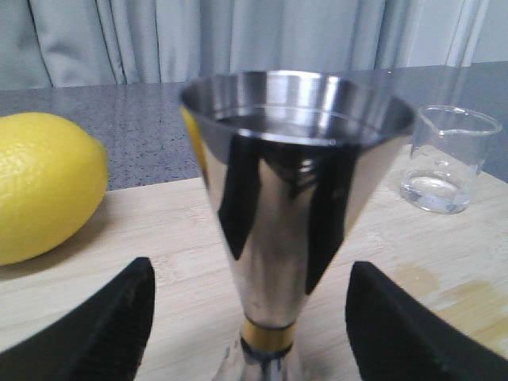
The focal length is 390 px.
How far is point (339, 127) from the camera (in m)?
0.091
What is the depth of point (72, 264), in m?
0.197
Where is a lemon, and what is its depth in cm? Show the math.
Pixel: (53, 164)
Edges: (53, 115), (53, 247)
Size in pixels = 247 − 115 = 132 px
Real size ≈ 6.5 cm
Depth = focal length × real size ÷ size in pixels = 390 × 6.5 ÷ 132 = 19.2 cm
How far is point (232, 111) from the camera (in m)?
0.089
